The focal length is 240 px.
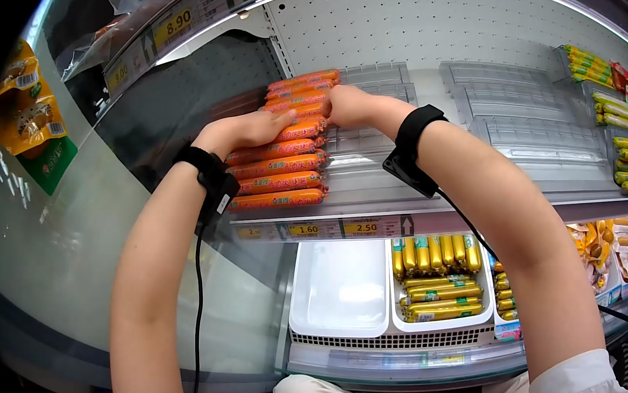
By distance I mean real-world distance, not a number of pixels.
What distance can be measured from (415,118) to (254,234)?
28.7cm

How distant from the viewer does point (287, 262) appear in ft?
2.024

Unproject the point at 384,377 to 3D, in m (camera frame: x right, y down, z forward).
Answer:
(0.140, 0.378, 0.386)

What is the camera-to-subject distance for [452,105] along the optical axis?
414 millimetres

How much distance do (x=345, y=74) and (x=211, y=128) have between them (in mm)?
366

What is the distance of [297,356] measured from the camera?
1.591ft

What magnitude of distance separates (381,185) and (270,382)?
1.455 feet

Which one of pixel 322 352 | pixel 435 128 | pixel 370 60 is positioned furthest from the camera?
pixel 370 60

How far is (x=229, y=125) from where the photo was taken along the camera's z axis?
25.7cm

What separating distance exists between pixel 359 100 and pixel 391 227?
0.165m

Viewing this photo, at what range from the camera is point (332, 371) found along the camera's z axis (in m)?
0.429

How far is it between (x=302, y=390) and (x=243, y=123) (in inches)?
17.00

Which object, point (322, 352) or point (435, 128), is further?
point (322, 352)

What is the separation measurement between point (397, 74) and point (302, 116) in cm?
23.4

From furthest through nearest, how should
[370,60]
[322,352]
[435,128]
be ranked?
[370,60], [322,352], [435,128]

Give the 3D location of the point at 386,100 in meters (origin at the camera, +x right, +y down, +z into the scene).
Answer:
(0.074, -0.103, 0.233)

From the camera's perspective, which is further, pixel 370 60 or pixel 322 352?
pixel 370 60

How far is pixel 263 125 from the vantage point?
30.2 centimetres

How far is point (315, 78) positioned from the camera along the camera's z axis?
18.33 inches

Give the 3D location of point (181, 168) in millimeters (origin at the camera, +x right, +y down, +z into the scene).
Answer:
(-130, -29, 210)

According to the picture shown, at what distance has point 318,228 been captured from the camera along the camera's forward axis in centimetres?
33.3

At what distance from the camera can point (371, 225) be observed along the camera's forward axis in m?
0.308
